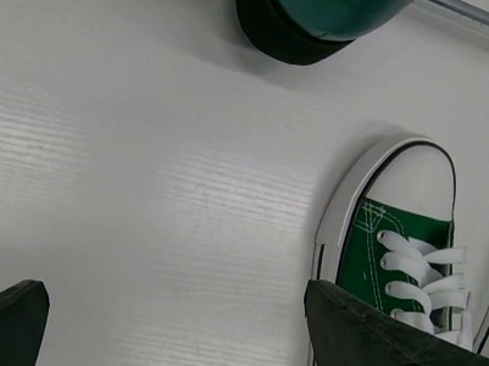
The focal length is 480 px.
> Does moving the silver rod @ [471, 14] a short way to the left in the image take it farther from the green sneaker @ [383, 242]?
No
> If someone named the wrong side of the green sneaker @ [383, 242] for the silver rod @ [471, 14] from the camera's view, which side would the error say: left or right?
Left
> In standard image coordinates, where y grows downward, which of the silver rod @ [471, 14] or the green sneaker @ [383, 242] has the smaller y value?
The silver rod
